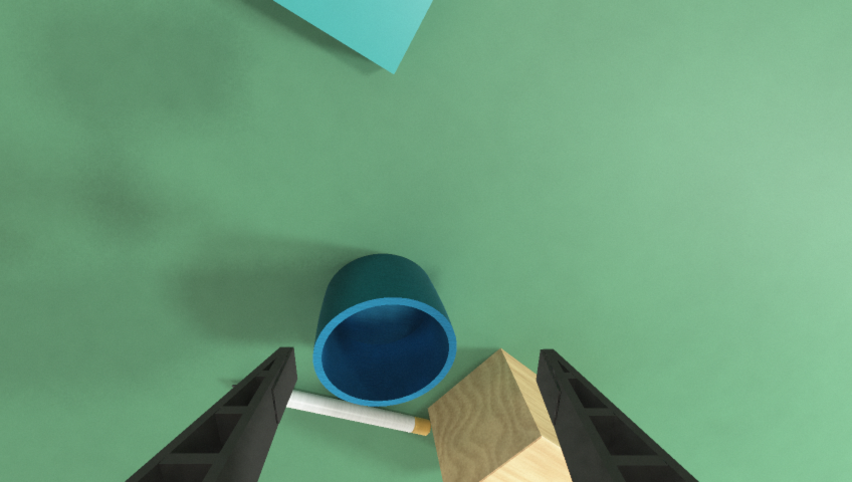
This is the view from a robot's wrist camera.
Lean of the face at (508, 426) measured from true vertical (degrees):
0
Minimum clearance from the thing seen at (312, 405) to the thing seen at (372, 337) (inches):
1.6
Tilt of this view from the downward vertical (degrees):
30
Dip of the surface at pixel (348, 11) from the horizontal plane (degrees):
0
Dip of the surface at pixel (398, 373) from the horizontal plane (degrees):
87
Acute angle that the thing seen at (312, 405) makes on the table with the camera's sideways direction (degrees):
28
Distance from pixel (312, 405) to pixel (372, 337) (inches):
2.0
